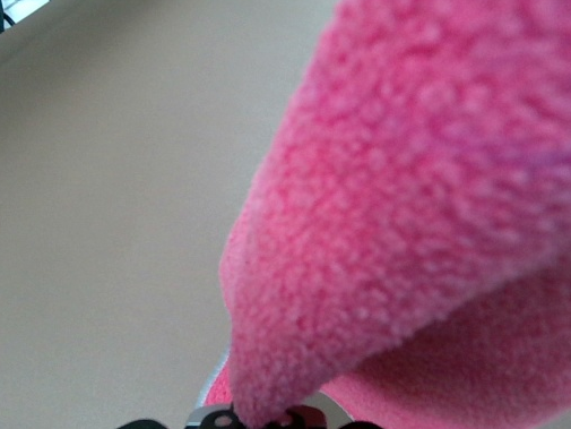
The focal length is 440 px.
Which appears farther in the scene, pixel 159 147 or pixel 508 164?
pixel 159 147

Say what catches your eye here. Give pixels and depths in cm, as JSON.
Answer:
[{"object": "fuzzy cloth", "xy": [434, 192], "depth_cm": 8.1}]

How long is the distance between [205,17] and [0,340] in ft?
1.513

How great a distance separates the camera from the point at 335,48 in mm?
81

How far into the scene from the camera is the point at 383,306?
0.314 ft

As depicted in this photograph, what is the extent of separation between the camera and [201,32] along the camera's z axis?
0.576m

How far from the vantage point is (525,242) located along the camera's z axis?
0.268ft

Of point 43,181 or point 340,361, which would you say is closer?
point 340,361

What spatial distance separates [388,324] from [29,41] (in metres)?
0.582

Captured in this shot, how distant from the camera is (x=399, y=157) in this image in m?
0.082

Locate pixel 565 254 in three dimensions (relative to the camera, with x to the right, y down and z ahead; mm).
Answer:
(60, 8, 92)

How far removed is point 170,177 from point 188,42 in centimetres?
22.2

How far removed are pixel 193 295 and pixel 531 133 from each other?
325 mm

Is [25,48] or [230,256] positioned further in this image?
[25,48]

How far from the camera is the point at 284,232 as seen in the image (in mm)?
102

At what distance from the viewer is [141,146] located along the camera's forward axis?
45.0 centimetres

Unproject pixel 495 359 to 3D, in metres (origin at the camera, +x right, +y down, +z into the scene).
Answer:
(0.061, 0.042, 0.125)

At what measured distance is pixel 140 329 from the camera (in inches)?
13.47
